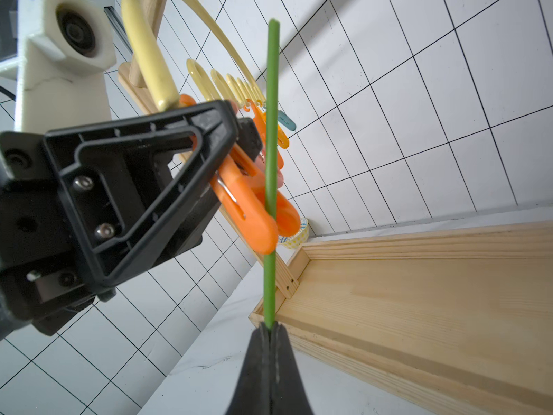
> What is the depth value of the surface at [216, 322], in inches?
The surface at [216, 322] sits about 27.5 in away.
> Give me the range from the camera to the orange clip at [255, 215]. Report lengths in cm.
Roughly 8.7 cm.
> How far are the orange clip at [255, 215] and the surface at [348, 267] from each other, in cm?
Best guess: 49.5 cm.
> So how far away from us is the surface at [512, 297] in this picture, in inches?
Maybe 12.0 in.
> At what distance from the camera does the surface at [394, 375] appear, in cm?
Roughly 27.4 cm from the viewpoint.
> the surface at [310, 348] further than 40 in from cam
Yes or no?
no
